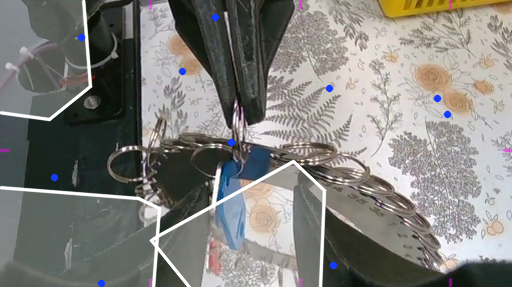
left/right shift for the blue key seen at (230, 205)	0.8 cm to the left
